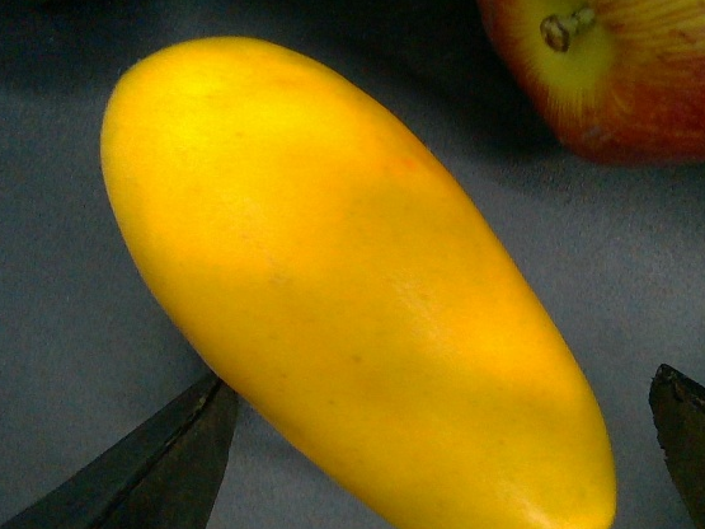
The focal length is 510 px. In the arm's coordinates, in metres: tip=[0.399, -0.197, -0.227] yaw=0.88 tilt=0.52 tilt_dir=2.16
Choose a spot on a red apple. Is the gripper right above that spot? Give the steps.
Red apple: at (645, 54)
Where the gripper would land: (431, 377)
Error right in the picture ≈ 0.026 m
Error up in the picture ≈ 0.055 m
Picture right, in the arm's axes = (cos(yaw), sin(yaw)) = (cos(0.88), sin(0.88)) = (0.637, 0.771)
Picture up, in the arm's axes = (-sin(yaw), cos(yaw)) = (-0.771, 0.637)
Move = error right × picture right + error up × picture up = 0.026 × (0.637, 0.771) + 0.055 × (-0.771, 0.637) = (-0.026, 0.055) m
Target = tip + move = (0.399, -0.197) + (-0.026, 0.055) = (0.373, -0.142) m
Distance to move = √((-0.026)² + 0.055²) = 0.061 m
Lined up (within 0.02 m)? 0.061 ≥ 0.02, so no
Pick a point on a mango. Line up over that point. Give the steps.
Mango: at (353, 298)
Where the gripper would land: (431, 377)
Error right in the picture ≈ -0.017 m
Error up in the picture ≈ 0.018 m
Picture right, in the arm's axes = (cos(yaw), sin(yaw)) = (cos(0.88), sin(0.88)) = (0.637, 0.771)
Picture up, in the arm's axes = (-sin(yaw), cos(yaw)) = (-0.771, 0.637)
Move = error right × picture right + error up × picture up = -0.017 × (0.637, 0.771) + 0.018 × (-0.771, 0.637) = (-0.025, -0.002) m
Target = tip + move = (0.399, -0.197) + (-0.025, -0.002) = (0.374, -0.199) m
Distance to move = √((-0.025)² + (-0.002)²) = 0.025 m
Lined up before moving (within 0.02 m)? 0.025 ≥ 0.02, so no
